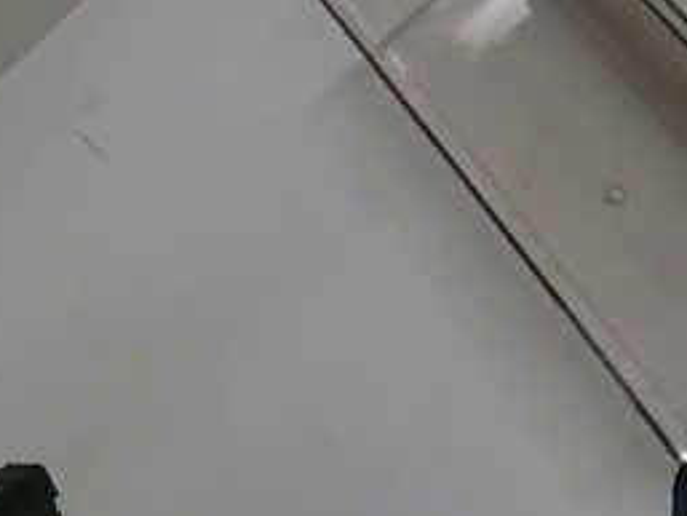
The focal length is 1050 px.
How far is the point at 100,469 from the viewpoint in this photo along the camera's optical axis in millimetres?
414

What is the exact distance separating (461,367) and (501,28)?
13.1cm

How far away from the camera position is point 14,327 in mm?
452

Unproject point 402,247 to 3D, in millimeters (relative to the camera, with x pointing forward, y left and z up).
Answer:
(393, -22, 3)

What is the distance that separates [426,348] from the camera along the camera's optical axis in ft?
1.236

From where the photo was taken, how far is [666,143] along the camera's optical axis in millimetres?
365

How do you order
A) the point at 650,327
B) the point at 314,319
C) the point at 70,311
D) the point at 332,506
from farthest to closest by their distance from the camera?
1. the point at 70,311
2. the point at 314,319
3. the point at 332,506
4. the point at 650,327

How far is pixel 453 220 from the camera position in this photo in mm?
388

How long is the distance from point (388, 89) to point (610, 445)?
0.537 ft

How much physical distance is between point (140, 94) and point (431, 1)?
133 millimetres

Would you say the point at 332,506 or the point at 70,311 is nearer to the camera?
the point at 332,506

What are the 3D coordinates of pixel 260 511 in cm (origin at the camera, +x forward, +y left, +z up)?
(38.2, 3.1, -9.4)

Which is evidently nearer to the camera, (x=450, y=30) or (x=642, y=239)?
(x=642, y=239)

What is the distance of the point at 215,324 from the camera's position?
0.414 metres

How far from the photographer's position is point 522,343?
36.4cm

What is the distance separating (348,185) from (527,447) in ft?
0.408

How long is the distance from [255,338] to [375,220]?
0.064 meters

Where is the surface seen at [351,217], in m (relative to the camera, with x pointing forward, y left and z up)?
(0.405, -0.003, 0.015)

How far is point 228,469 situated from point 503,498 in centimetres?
10.7

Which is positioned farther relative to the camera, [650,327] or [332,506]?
[332,506]

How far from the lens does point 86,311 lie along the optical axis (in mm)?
440

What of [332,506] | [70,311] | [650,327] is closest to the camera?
[650,327]

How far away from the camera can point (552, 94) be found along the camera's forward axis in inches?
15.28
